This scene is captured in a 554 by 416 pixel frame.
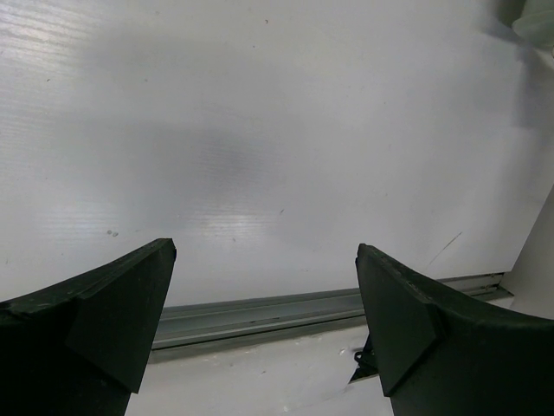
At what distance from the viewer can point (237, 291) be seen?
0.38m

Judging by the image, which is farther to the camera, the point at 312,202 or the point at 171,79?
the point at 312,202

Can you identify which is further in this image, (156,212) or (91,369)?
(156,212)

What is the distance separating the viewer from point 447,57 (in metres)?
0.38

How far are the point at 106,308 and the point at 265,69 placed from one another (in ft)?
0.84

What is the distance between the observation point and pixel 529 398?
0.05 meters

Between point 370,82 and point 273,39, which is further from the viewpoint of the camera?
point 370,82

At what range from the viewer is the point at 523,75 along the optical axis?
45.3 centimetres

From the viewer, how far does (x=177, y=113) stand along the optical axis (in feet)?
0.91

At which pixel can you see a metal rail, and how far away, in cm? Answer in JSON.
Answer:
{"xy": [260, 309], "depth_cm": 41.3}

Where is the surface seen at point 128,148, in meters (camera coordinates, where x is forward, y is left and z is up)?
(0.273, 0.120, 0.050)

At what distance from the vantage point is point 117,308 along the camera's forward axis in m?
0.10

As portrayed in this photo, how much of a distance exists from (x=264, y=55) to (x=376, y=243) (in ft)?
0.91

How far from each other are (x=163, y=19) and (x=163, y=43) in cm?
1.6

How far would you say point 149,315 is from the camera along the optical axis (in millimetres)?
123

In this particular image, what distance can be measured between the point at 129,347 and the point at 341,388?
1.713 feet

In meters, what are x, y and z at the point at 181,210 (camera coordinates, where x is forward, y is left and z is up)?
(0.312, 0.088, 0.001)

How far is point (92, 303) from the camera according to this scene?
0.09 metres
